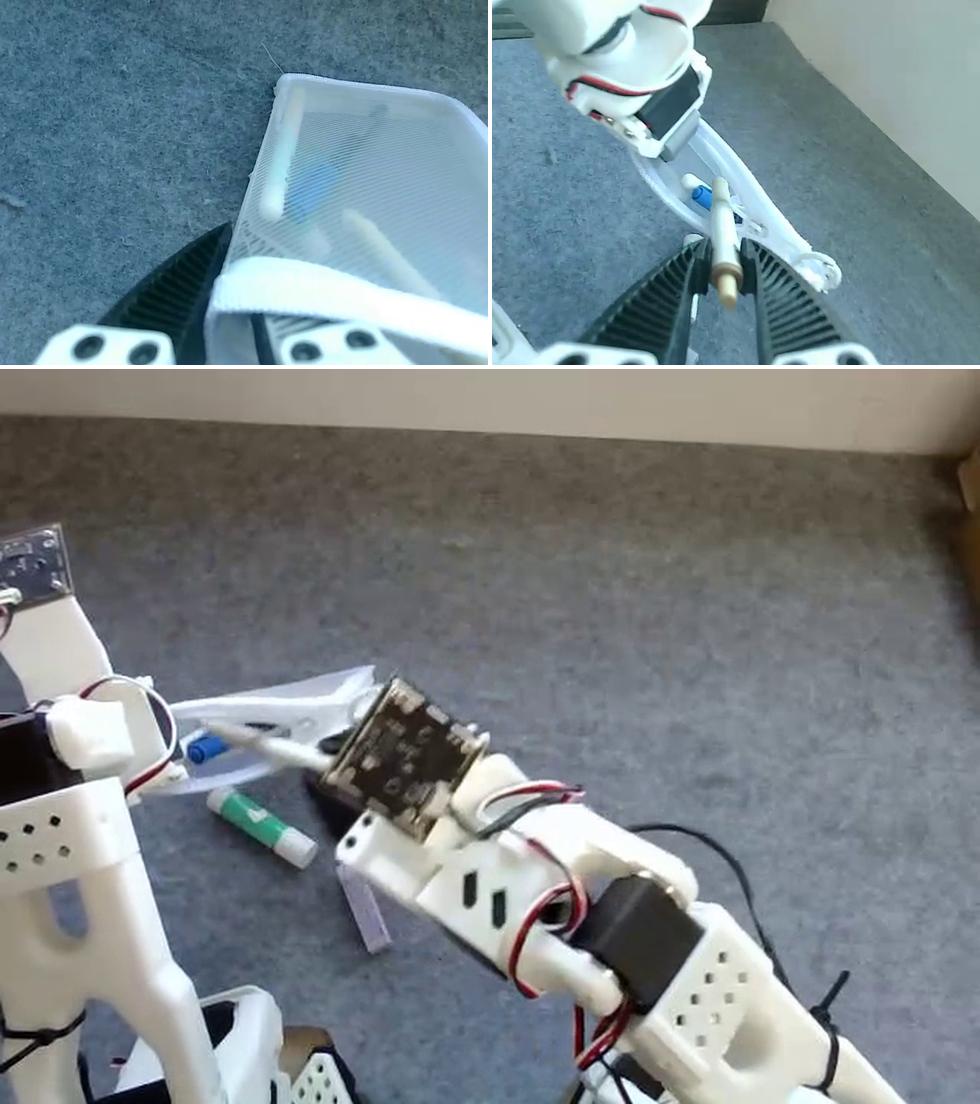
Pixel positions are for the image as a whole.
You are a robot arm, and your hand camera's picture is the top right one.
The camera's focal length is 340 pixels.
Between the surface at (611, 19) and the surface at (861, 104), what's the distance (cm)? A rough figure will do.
53 cm

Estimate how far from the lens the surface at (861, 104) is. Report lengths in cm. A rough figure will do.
57 cm

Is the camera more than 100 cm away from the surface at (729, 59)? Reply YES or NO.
NO

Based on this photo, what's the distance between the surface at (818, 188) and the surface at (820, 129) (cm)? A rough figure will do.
12 cm

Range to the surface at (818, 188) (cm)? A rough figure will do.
44 cm

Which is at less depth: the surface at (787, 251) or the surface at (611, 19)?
The surface at (611, 19)

